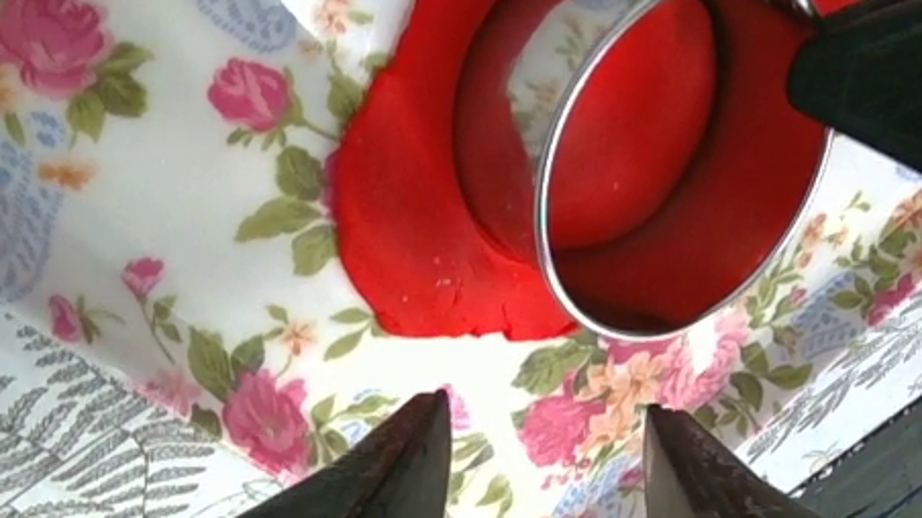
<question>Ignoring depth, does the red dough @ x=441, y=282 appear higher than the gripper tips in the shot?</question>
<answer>Yes.</answer>
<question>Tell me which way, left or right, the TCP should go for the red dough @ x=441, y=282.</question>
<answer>Left, as far as I can tell.</answer>
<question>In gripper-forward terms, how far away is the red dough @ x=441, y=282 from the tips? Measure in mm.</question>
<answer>Still 43 millimeters.</answer>
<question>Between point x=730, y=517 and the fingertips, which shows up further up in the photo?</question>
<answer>In the photo, the fingertips appear further up.</answer>
